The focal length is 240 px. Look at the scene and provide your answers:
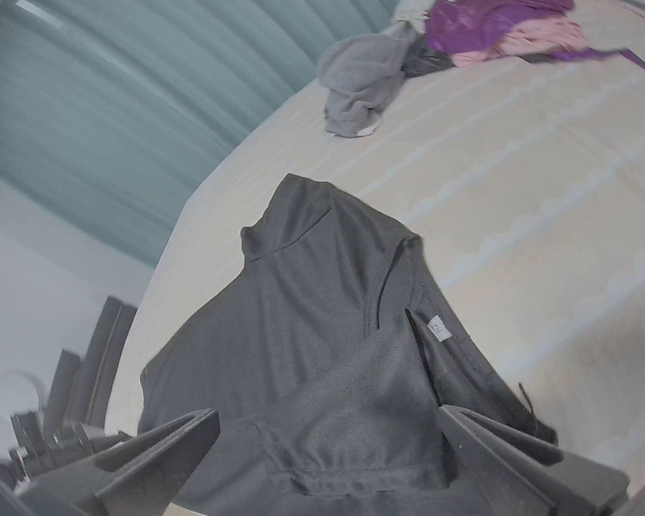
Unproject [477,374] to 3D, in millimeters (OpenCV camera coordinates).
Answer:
(95, 67, 119)

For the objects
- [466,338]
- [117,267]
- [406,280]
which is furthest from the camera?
[117,267]

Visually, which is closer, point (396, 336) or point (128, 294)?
point (396, 336)

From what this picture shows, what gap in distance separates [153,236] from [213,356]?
90.69 inches

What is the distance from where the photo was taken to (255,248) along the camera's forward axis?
0.36 m

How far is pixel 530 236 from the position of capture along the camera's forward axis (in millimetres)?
143

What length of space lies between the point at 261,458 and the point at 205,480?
10.3 cm

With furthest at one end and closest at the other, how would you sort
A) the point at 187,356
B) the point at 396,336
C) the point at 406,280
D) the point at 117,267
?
1. the point at 117,267
2. the point at 187,356
3. the point at 406,280
4. the point at 396,336

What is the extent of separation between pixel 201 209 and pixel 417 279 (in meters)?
0.94

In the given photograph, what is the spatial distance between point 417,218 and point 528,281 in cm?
11.2

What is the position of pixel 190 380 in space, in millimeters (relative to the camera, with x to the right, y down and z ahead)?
(-202, 180, 305)

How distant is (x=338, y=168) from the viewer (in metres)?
0.36

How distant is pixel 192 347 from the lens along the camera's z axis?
34.9 centimetres

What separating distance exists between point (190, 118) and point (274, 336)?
5.632 ft

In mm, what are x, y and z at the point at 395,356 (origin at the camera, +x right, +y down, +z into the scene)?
(51, 67, 154)

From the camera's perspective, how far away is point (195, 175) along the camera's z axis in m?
1.69

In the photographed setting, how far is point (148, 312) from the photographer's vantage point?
705 millimetres

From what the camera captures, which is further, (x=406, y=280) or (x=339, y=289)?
(x=339, y=289)

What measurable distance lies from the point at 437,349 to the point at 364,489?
0.10m

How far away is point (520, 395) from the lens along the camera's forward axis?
0.10m

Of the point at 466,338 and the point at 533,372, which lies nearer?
the point at 533,372

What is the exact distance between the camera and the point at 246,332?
0.28 metres

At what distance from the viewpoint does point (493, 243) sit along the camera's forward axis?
16.0 cm
